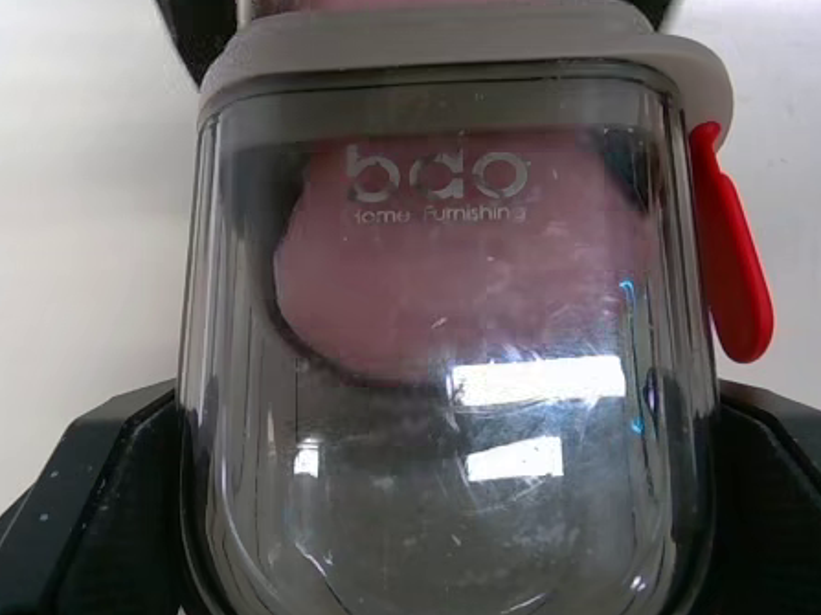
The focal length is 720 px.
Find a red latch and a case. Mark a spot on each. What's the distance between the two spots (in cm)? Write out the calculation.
Red latch: pixel (731, 276), depth ≈ 9.5 cm
Case: pixel (454, 469), depth ≈ 8.0 cm
Gap across the image ≈ 4.5 cm
Depth gap = 9.5 - 8.0 = 1.5 cm
Distance = √(gap across the image² + depth gap²) = √(4.5² + 1.5²) = 4.7 cm
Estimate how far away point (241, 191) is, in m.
0.092
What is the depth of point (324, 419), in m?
0.082
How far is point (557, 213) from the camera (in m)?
0.085
